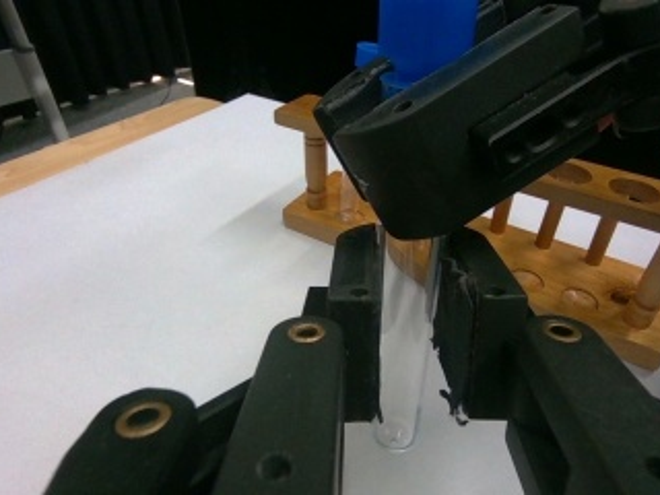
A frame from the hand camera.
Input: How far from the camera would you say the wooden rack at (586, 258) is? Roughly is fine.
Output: Approx. 27 cm.
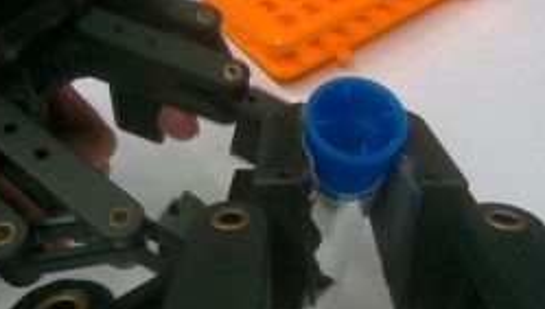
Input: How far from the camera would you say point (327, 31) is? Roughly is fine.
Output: Approx. 32 cm.
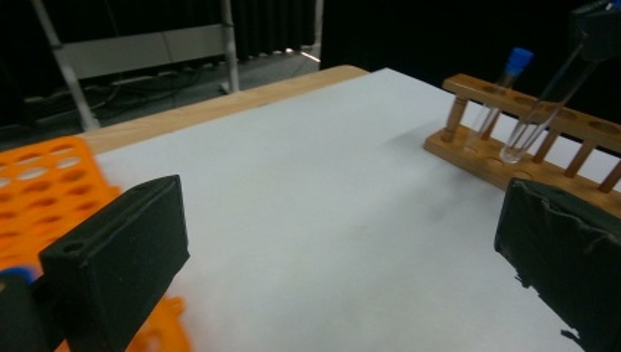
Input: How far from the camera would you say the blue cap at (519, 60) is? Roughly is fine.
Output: Approx. 28 cm.
